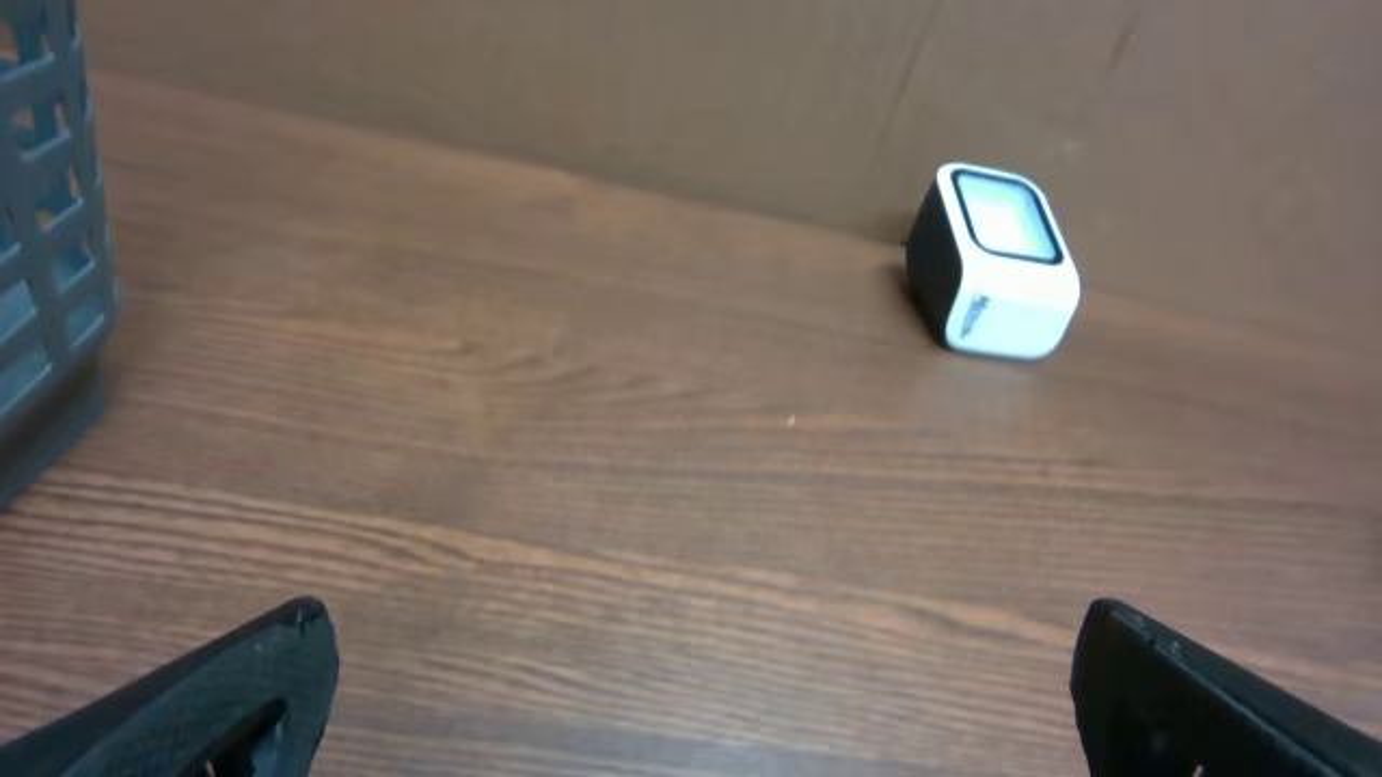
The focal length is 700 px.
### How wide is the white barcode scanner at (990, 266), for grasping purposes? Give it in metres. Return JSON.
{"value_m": 0.116}

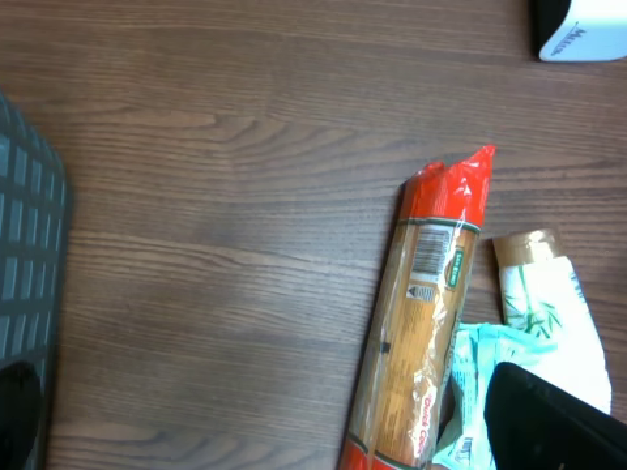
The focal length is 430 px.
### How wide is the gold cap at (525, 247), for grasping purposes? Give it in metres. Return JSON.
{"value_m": 0.025}

